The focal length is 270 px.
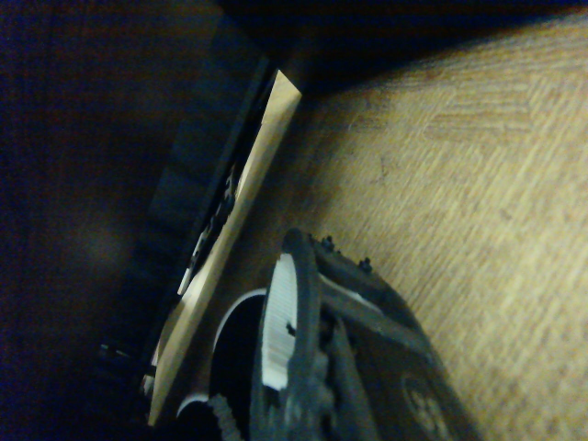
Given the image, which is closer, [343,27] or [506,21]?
[506,21]

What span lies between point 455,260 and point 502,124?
3.7 centimetres

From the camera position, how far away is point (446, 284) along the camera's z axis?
0.221ft

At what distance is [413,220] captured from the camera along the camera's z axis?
84mm

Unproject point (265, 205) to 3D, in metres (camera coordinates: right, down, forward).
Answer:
(-0.010, 0.006, 0.228)

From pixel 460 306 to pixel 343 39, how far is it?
13.8cm

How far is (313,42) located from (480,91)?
0.12 meters

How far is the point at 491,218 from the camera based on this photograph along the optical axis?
0.210 ft

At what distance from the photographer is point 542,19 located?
72 millimetres

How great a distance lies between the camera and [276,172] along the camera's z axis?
24.3cm

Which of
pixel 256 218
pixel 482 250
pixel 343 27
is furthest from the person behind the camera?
pixel 256 218

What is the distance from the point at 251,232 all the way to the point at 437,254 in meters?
0.18

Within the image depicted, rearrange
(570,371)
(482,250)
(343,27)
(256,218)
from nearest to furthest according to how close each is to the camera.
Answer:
(570,371) → (482,250) → (343,27) → (256,218)

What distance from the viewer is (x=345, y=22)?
0.439 ft

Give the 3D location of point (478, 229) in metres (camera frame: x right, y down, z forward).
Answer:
(0.048, 0.007, 0.066)

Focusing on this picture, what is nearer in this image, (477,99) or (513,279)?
(513,279)

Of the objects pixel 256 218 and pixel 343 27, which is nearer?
pixel 343 27

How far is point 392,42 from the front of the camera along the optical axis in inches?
4.94

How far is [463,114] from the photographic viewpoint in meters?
0.08

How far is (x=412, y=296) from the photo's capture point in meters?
0.07

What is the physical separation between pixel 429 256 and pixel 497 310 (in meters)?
0.02

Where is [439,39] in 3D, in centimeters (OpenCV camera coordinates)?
(6.2, -6.1, 10.7)

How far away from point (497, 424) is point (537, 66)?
80 millimetres
